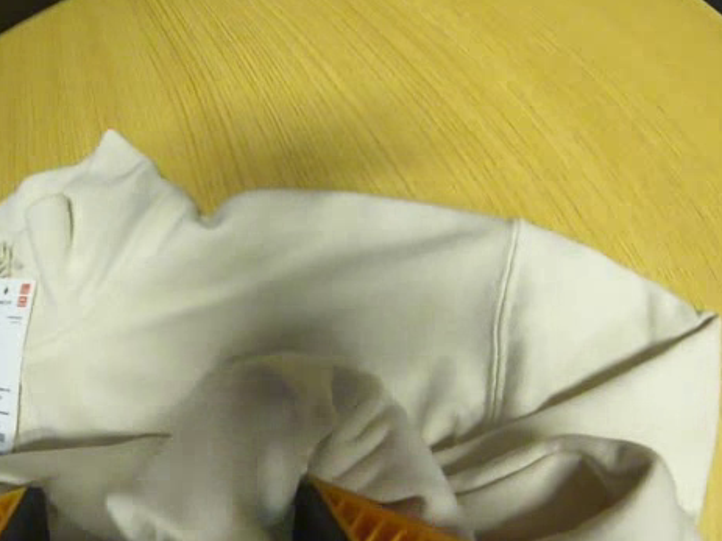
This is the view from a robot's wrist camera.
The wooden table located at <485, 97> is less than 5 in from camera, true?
Nope.
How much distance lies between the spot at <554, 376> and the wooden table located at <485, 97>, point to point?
About 6.4 in, straight-line.
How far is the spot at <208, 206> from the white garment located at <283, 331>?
I'd say 3.2 in.
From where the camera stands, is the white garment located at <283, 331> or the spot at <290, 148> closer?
That's the white garment located at <283, 331>.
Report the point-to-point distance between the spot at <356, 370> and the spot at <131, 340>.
About 4.0 in, straight-line.
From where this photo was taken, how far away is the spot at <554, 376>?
Its depth is about 7.0 in.
